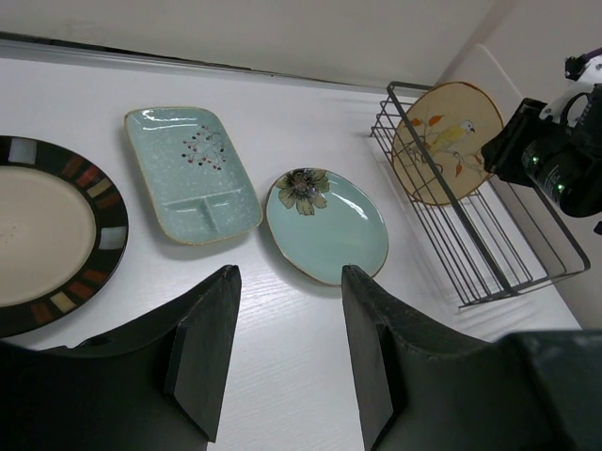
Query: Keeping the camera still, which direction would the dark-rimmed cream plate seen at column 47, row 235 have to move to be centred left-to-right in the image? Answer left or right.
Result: Right
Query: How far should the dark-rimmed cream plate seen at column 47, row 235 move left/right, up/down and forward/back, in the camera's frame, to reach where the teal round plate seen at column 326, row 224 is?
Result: 29.4 cm right, 1.5 cm up, 17.6 cm forward
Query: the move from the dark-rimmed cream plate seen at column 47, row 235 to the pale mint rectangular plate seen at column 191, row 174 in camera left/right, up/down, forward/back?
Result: 11.1 cm right, 8.0 cm up, 11.8 cm forward
